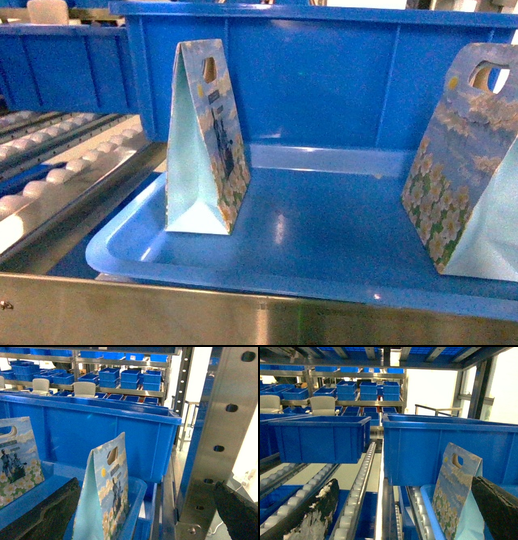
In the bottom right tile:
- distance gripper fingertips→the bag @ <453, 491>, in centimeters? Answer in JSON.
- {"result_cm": 21.6}
